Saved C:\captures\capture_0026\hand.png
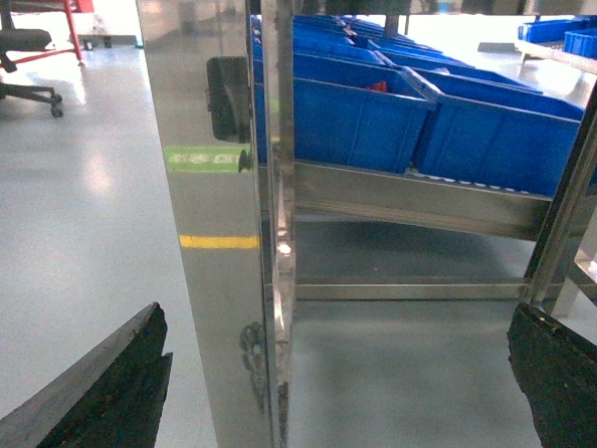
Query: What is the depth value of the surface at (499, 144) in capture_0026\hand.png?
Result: Approx. 84.8 centimeters
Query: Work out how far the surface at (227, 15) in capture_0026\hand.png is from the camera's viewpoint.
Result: Approx. 14.4 centimeters
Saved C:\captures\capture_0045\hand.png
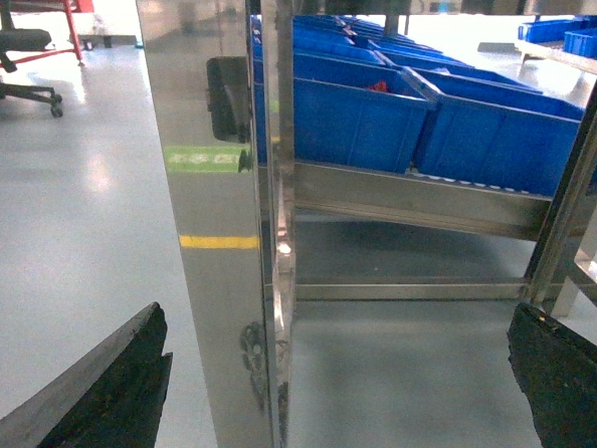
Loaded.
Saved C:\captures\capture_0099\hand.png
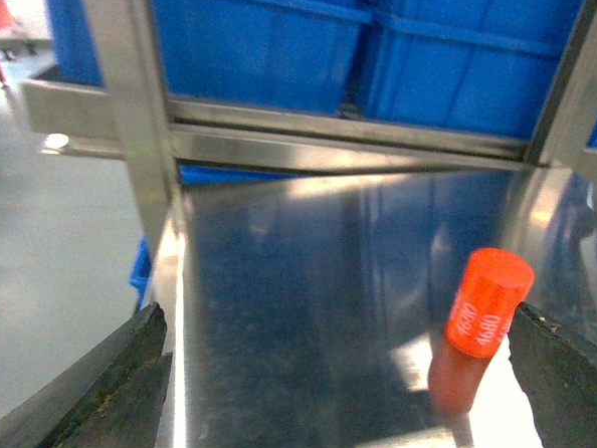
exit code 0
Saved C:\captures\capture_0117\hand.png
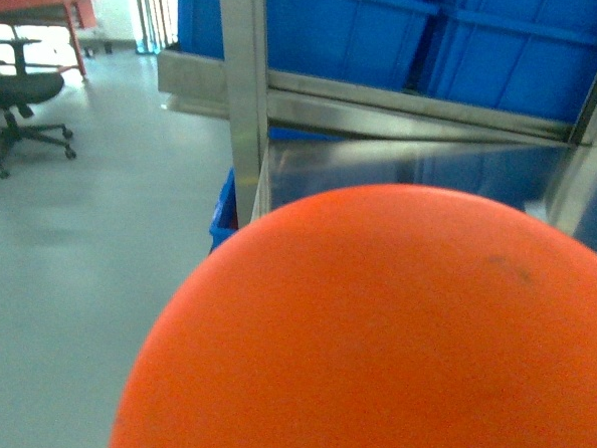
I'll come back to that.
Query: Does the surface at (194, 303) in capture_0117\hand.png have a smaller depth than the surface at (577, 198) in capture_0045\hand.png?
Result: Yes
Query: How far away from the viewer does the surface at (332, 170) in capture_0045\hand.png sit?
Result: Approx. 81.7 centimeters
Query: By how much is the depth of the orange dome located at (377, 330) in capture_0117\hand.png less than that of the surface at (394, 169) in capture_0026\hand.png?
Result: 80.2 centimeters
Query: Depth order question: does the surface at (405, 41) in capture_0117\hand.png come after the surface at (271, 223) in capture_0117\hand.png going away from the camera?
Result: Yes
